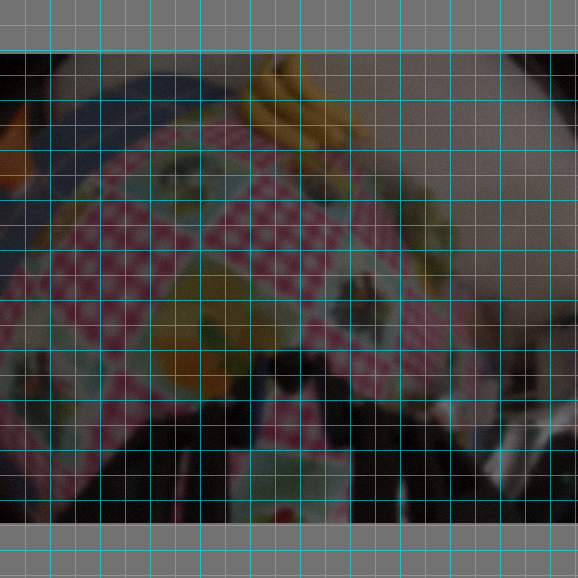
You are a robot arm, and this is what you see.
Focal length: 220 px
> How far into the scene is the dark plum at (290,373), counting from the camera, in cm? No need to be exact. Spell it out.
Eleven centimetres.
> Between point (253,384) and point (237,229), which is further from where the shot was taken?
Point (237,229).
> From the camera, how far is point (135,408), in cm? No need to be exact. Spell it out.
Twelve centimetres.
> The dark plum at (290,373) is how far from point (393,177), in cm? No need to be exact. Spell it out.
Forty-two centimetres.
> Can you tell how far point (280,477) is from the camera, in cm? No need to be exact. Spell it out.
Fifteen centimetres.
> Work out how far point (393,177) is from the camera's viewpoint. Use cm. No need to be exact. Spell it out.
Thirty-four centimetres.
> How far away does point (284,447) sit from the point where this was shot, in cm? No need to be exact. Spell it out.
Sixteen centimetres.
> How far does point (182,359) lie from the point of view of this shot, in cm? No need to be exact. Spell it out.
Fifteen centimetres.
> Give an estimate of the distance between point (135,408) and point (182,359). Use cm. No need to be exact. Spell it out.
Six centimetres.
